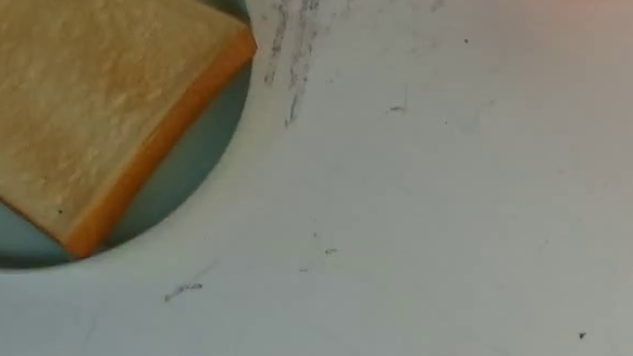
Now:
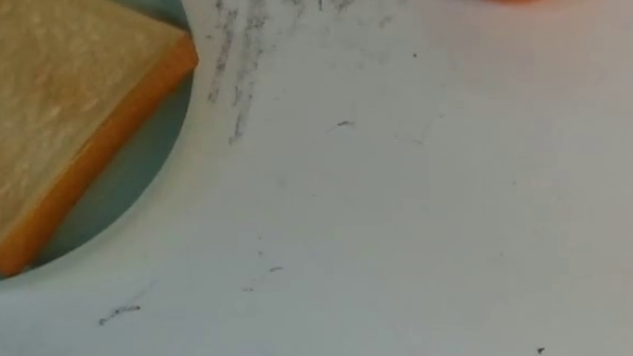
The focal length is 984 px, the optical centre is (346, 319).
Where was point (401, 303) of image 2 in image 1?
[449, 289]
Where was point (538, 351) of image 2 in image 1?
[580, 336]
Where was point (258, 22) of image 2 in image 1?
[312, 3]
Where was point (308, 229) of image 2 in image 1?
[361, 214]
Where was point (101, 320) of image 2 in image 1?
[166, 299]
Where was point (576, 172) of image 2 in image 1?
[621, 163]
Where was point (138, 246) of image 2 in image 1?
[199, 228]
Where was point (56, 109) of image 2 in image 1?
[122, 97]
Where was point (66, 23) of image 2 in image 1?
[130, 9]
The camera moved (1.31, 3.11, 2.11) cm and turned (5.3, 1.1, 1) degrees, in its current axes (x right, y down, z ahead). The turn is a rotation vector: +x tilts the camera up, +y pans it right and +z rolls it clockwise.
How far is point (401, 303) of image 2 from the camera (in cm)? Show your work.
Same point in image 1: (449, 289)
Lens distortion: small
Corrected for the turn = (449, 289) rotated by (-5.3, -1.1, -1) degrees = (430, 378)
Shift in y = 378 − 303 = 75 px
Pixels from centre = 378 − 319 = 59 px
Depth = (focal length × move down − pixels from centre × move ahead) / shift = (984 × 3.11 − 59 × 2.11) / 75 = (3060.24 − 124.49) / 75 = 2935.75 / 75 = 39.1 cm
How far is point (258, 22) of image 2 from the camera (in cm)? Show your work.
Same point in image 1: (312, 3)
Lens distortion: small
Corrected for the turn = (312, 3) rotated by (-5.3, -1.1, -1) degrees = (290, 101)
Shift in y = 101 − 22 = 79 px
Pixels from centre = 101 − 319 = -218 px
Depth = (focal length × move down − pixels from centre × move ahead) / shift = (984 × 3.11 − (-218) × 2.11) / 79 = (3060.24 − (-459.98)) / 79 = 3520.22 / 79 = 44.6 cm
